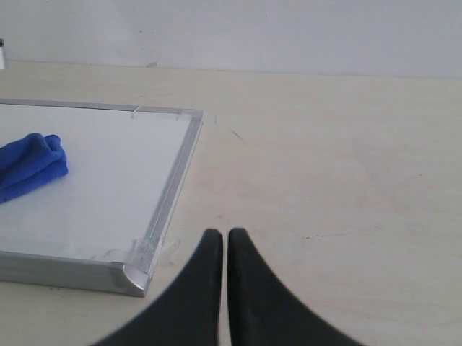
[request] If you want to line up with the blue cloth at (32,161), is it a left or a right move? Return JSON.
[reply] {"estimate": "left"}
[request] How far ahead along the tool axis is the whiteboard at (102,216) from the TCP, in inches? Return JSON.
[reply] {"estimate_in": 8.2}
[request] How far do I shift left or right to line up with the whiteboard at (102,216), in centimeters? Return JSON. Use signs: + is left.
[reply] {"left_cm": 12.3}
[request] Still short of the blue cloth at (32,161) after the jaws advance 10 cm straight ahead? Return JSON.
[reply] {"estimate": true}
